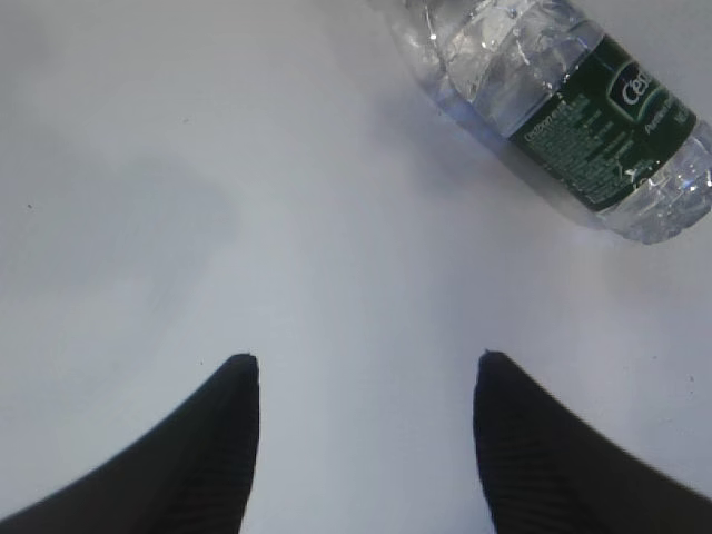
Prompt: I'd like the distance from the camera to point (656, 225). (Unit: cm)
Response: 24.3 centimeters

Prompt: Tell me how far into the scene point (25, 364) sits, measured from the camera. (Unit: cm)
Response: 28.2 centimeters

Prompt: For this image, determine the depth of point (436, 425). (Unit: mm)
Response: 284 millimeters

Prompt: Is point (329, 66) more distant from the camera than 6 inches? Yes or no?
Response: Yes

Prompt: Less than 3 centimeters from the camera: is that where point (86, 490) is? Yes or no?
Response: No

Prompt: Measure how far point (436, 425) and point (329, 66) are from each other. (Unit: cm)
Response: 19.3 centimeters

